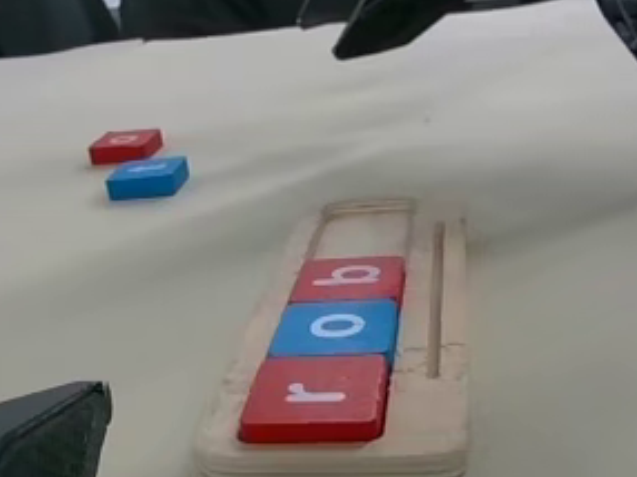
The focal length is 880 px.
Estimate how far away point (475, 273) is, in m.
0.270
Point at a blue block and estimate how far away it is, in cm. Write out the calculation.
Location: (332, 328)
Opposite edges: (278, 325), (396, 332)
Size in the image = sqrt((396 - 278)^2 + (332 - 325)^2) = 118 px
Physical size ≈ 3.1 cm
Distance = focal length * physical size / size in the image = 880 * 3.1 / 118 = 23.1 cm
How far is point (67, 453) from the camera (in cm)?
8.8
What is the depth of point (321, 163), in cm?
38.0
